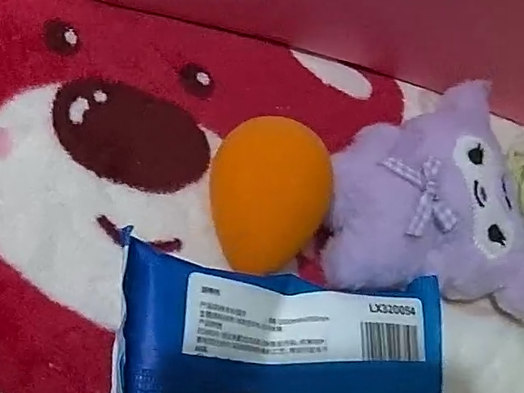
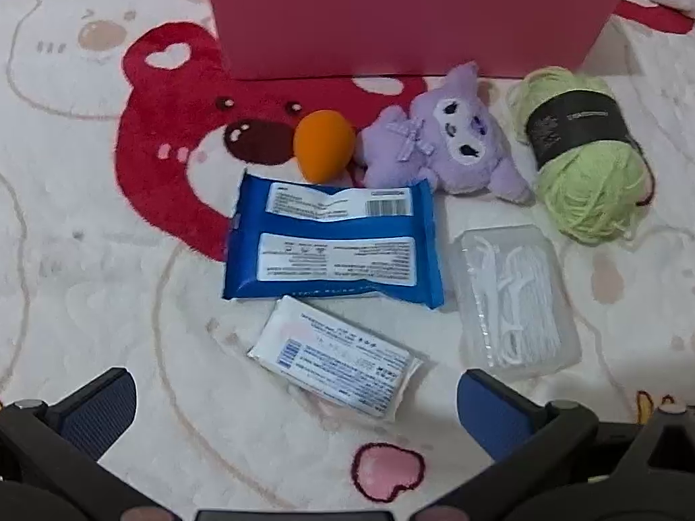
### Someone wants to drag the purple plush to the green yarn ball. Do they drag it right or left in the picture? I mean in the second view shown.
right

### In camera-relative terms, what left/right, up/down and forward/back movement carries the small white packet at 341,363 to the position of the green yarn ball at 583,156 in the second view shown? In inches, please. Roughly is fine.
right 6 inches, up 5 inches and back 0 inches

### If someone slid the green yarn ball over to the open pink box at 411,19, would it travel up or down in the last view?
up

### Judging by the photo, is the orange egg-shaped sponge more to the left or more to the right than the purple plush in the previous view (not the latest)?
left

